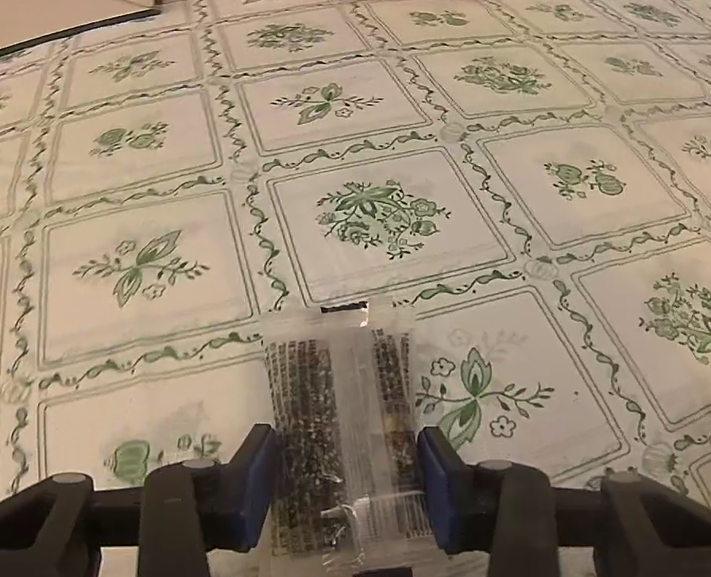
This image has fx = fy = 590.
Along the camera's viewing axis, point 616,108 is 11.9 inches out.
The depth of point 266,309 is 8.3 inches.
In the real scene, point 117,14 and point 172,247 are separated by 9.8 inches, point to point.
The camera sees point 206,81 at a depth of 12.2 inches.
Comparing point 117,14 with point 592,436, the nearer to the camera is point 592,436.
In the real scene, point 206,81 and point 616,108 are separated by 9.1 inches, point to point.
